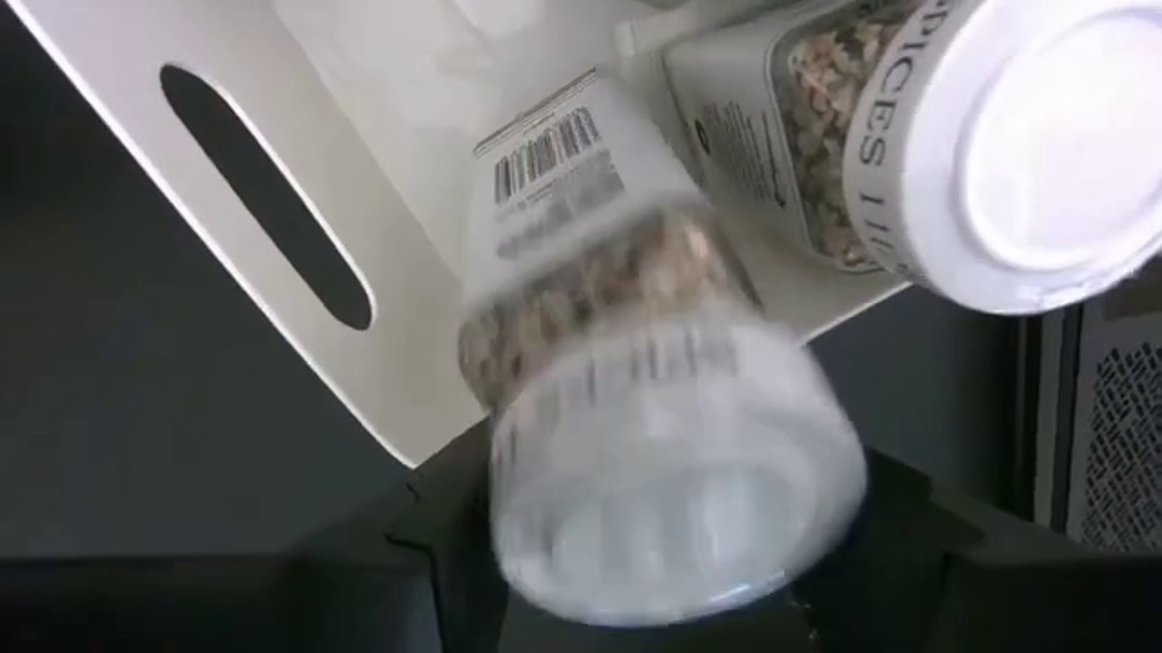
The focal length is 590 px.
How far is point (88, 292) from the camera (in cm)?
18.1
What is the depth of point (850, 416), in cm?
22.1
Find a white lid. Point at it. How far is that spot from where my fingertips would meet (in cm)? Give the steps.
Where the fingertips would meet: pixel (639, 430), depth ≈ 10.9 cm
White lid: pixel (679, 492), depth ≈ 6.5 cm
Ahead = object depth − fingertip depth = 6.5 − 10.9 = -4.4 cm
Right of the fingertips ≈ 0.0 cm
Down from the fingertips ≈ 0.0 cm
Distance = √(ahead² + right² + down²) = √((-4.4)² + 0.0² + 0.0²) = 4.4 cm
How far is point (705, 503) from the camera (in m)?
0.066
